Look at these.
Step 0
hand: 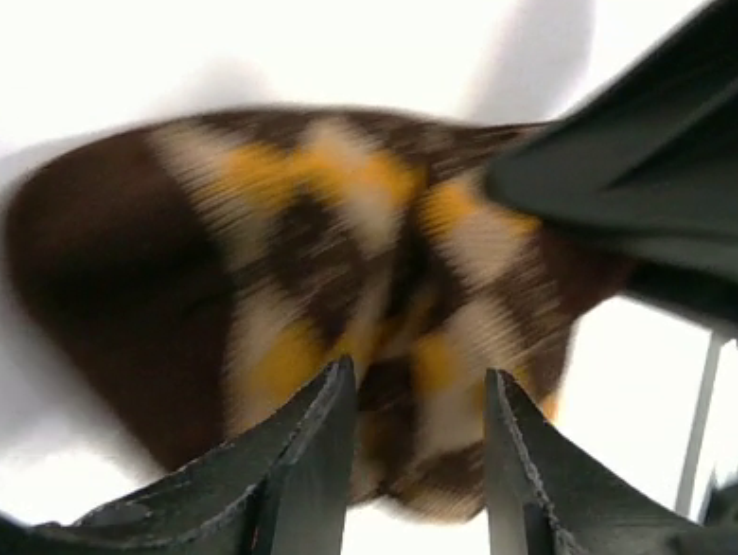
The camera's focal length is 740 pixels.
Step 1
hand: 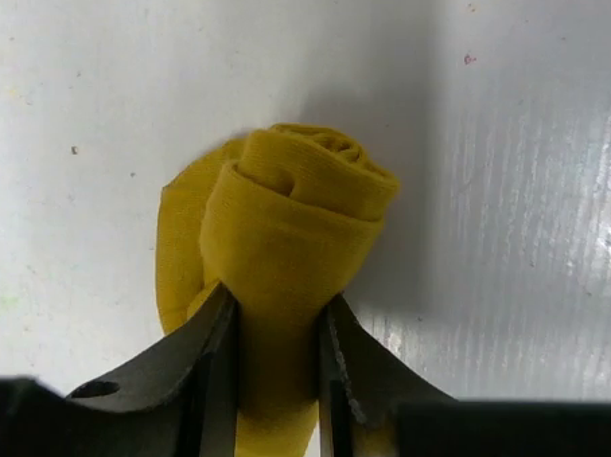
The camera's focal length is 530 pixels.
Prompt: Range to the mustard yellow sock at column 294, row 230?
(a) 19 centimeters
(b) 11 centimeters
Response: b

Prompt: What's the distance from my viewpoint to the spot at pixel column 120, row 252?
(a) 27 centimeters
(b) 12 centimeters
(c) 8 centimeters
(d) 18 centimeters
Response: d

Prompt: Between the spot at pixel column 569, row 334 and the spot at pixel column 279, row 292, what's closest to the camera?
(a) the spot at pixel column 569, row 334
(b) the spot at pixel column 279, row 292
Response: b

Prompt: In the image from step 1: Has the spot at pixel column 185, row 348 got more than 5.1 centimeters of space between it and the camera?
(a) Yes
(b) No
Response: a

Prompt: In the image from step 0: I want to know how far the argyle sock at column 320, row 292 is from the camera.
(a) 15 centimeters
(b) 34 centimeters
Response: a

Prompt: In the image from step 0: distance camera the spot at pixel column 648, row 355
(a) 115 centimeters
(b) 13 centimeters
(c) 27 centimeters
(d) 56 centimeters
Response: c

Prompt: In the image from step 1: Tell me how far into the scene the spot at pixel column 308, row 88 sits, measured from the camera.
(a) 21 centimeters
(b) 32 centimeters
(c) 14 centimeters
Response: c

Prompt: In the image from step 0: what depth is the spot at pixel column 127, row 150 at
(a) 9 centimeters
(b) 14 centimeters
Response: b

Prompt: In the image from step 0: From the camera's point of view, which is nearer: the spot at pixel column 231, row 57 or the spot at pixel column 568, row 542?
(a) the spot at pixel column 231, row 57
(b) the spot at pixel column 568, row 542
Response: b

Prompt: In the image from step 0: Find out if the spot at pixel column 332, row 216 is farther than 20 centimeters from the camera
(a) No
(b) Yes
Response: a

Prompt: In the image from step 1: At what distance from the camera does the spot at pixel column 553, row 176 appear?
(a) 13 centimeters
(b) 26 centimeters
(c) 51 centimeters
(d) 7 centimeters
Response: a

